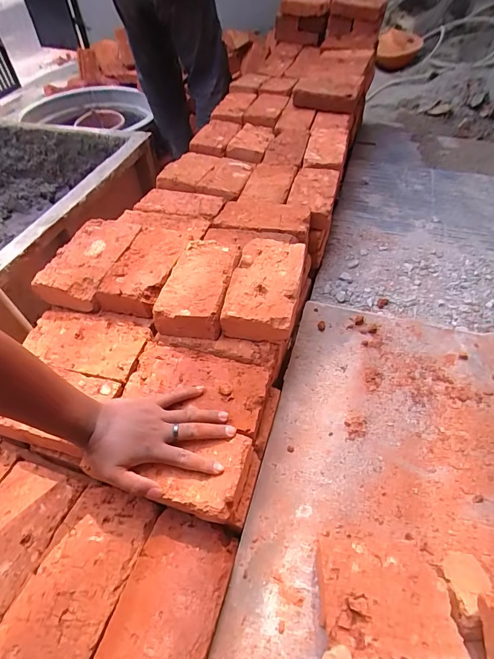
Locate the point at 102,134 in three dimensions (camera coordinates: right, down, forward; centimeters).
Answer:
(-47.8, -64.4, 123.6)

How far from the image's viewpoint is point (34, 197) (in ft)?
4.82

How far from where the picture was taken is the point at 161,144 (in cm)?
161.2

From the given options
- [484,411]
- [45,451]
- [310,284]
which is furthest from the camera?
[310,284]

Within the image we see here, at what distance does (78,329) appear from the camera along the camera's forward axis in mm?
592

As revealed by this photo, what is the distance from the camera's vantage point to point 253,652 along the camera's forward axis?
0.41 m

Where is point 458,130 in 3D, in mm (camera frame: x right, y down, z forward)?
(1140, -1070, 2008)

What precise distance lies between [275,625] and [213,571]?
89mm

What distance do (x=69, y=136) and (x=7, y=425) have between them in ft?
3.70

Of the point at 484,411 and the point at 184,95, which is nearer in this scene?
the point at 484,411

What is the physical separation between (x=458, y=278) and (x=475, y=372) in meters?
0.33

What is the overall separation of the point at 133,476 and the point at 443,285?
2.476 ft

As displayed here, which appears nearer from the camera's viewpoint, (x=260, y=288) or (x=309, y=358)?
(x=260, y=288)

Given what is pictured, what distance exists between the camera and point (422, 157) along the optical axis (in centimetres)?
169.6

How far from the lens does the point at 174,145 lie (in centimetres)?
157.6

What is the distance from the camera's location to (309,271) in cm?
91.1

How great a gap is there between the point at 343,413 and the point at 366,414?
35mm

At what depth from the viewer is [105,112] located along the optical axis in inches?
64.06

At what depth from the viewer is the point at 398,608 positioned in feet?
1.25

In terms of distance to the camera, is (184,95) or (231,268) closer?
(231,268)

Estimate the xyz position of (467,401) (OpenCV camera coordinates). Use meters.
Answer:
(0.344, 0.113, 0.582)

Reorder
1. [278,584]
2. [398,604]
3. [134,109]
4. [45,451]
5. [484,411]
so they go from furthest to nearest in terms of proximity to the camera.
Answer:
[134,109] → [484,411] → [45,451] → [278,584] → [398,604]

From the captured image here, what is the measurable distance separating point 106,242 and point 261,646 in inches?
24.56
